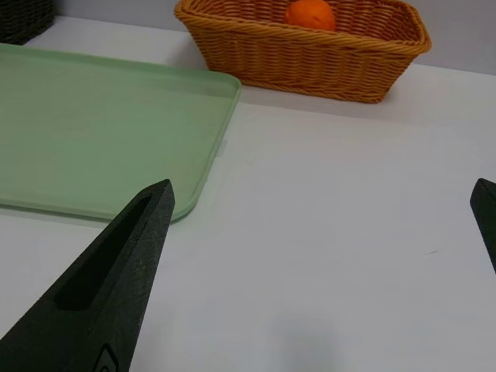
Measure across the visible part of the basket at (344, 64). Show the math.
Real size ≈ 25.6 cm
Edge pixels: (188, 28), (419, 54)
Size in pixels = √((419 - 188)² + (54 - 28)²) = 232 px
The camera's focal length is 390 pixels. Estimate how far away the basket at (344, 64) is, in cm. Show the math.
Depth = focal length × real size / size in pixels = 390 × 25.6 / 232 = 43.0 cm
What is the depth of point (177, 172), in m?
0.350
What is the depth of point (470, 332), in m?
0.261
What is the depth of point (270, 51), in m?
0.445
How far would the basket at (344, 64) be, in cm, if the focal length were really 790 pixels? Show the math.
Depth = focal length × real size / size in pixels = 790 × 25.6 / 232 = 87.2 cm
